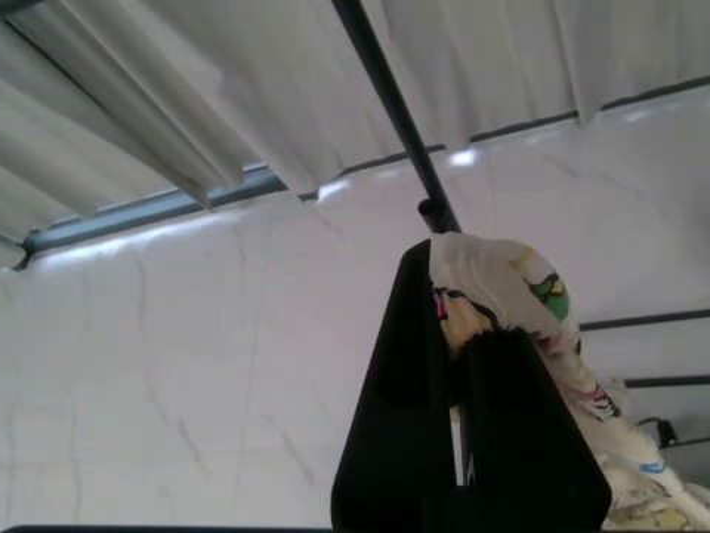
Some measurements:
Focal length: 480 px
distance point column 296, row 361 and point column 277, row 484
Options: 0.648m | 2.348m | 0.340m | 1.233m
0.340m
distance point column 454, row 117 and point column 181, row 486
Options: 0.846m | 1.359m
1.359m
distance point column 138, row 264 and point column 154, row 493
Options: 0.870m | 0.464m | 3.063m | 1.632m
0.870m
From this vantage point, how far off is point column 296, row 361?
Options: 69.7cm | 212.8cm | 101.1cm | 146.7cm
146.7cm
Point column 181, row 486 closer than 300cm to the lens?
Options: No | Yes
Yes
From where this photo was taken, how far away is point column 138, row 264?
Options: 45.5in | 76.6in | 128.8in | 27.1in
76.6in
